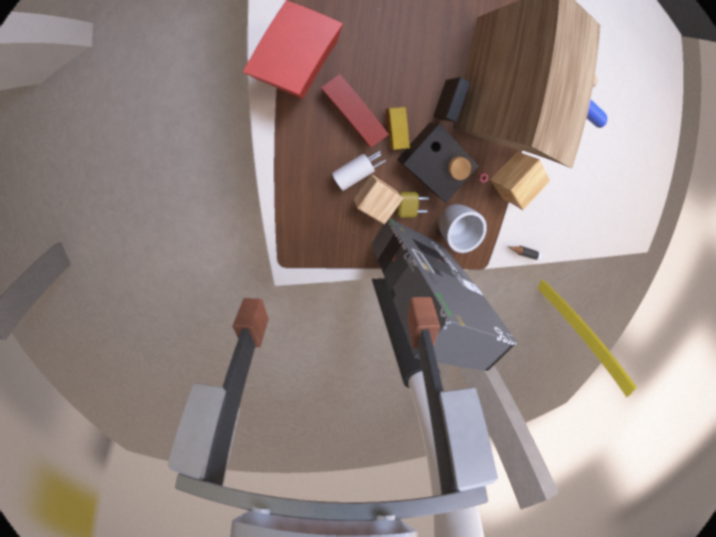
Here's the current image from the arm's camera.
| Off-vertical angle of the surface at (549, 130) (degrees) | 90 |
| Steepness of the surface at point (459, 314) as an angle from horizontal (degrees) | 90 |
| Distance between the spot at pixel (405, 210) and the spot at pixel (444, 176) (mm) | 68 |
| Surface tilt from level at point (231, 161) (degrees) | 0 |
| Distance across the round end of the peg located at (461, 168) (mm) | 29 |
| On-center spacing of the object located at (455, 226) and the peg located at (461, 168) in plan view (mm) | 91 |
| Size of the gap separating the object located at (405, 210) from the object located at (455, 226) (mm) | 25 |
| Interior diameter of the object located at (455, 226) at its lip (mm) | 54 |
